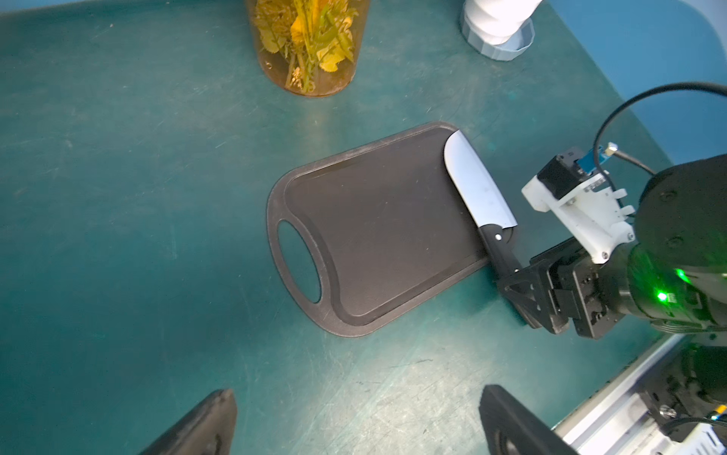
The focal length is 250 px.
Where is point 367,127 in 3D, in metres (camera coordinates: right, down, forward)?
(0.011, -0.144, 0.348)

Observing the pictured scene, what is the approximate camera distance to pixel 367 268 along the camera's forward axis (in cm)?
29.5

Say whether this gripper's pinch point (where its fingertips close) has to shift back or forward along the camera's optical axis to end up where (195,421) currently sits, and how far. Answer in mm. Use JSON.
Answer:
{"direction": "back", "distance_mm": 21}

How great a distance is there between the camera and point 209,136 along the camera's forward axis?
0.30 metres

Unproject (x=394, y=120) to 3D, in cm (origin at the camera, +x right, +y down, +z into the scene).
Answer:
(4.9, -15.9, 36.0)

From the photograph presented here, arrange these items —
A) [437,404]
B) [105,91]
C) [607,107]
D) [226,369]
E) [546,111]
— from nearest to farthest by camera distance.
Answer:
[226,369], [437,404], [105,91], [546,111], [607,107]

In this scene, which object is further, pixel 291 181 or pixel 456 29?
pixel 456 29

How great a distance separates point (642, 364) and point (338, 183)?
44.3 centimetres

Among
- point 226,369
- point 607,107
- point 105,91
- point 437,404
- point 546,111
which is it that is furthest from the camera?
point 607,107

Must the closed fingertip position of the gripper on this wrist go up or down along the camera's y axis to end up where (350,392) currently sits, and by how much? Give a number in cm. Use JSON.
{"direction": "down", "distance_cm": 9.3}

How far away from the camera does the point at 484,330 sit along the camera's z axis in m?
0.30

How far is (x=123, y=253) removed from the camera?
0.26m

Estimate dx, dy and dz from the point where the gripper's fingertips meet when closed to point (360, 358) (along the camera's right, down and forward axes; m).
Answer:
(0.001, 0.066, 0.173)

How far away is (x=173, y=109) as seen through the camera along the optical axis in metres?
0.31

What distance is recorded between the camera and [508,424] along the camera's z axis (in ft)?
0.24

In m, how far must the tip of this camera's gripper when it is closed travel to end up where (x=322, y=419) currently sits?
0.19

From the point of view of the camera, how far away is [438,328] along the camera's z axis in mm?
291

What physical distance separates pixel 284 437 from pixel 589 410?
342mm

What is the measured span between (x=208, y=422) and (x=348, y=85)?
385 mm

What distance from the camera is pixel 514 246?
337 mm

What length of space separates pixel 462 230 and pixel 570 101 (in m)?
0.33

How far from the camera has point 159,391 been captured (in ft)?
0.76

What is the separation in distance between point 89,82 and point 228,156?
0.18m

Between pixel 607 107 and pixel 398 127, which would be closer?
pixel 398 127

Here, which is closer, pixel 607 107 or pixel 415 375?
pixel 415 375

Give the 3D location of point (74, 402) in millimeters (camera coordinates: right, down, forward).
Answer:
(-246, 130, 218)

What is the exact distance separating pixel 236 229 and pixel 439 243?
0.24 m
